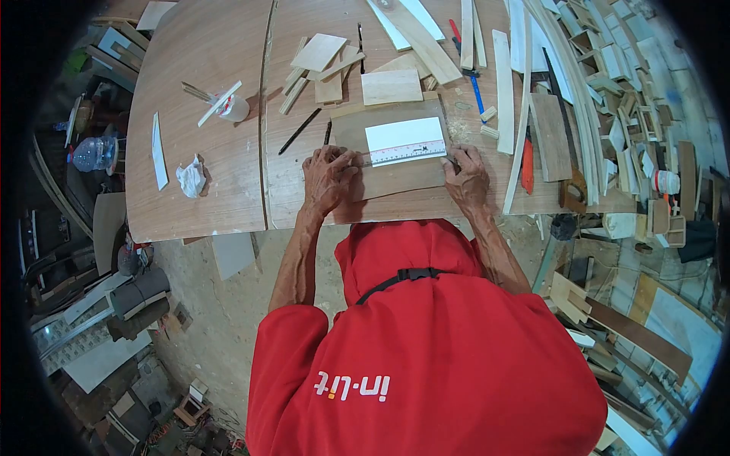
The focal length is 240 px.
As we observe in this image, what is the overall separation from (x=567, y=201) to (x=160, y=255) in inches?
103.49

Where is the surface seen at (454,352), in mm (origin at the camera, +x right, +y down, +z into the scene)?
(70, 106, 186)

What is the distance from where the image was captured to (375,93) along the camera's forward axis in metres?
0.432

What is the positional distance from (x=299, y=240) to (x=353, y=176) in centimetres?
17.4

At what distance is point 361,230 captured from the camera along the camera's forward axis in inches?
21.77

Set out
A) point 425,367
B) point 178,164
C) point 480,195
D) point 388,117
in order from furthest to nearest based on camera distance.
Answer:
point 178,164 → point 388,117 → point 480,195 → point 425,367

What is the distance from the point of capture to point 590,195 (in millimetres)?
448

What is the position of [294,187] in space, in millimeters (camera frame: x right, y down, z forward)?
(-190, -111, 504)

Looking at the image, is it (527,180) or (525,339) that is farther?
(527,180)

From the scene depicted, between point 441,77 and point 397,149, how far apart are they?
19.8 cm

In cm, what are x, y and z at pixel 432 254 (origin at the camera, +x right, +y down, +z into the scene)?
(9.0, 3.1, 38.3)

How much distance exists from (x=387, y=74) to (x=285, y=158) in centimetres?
29.9

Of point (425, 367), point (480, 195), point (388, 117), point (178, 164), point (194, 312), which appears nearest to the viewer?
point (425, 367)

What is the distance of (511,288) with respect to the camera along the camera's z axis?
1.115 ft

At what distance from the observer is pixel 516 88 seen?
1.360 ft

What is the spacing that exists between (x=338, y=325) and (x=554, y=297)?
68.26 inches

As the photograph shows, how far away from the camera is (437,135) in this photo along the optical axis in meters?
0.440

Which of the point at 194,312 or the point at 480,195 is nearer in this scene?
the point at 480,195

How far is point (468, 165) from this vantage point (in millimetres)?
390

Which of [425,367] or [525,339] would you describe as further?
[525,339]

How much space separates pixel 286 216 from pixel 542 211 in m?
0.633

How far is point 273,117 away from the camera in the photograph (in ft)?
1.532

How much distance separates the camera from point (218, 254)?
1.378m
